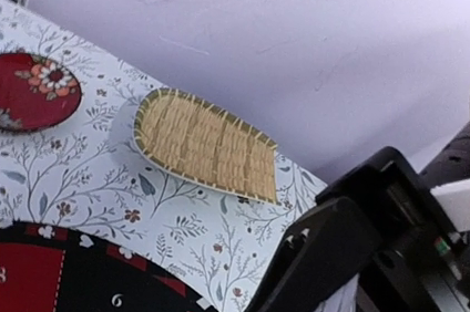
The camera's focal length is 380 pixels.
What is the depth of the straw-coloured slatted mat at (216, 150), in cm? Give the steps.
True size: about 20.9 cm
Opposite edges: (136, 113), (275, 178)
Size in pixels = sqrt((275 - 136)^2 + (178 - 113)^2) = 153 px
Depth = focal length * true size / size in pixels = 380 * 20.9 / 153 = 51.9 cm
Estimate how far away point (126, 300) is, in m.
0.334
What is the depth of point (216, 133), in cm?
53.6
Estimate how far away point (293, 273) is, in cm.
11.9
